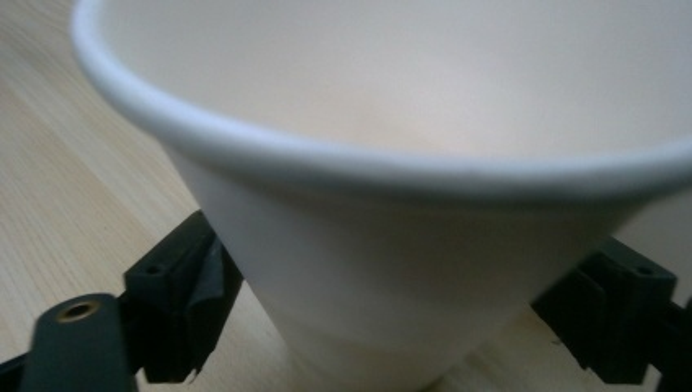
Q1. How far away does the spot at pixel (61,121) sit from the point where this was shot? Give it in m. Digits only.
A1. 0.220

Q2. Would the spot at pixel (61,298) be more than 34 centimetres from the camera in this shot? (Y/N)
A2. N

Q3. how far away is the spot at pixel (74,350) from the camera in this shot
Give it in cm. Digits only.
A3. 4.8

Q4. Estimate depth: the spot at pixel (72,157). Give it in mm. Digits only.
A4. 196

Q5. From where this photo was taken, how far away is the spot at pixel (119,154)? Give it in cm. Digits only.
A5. 19.8

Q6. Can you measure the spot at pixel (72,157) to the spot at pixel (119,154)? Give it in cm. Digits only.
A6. 2.5

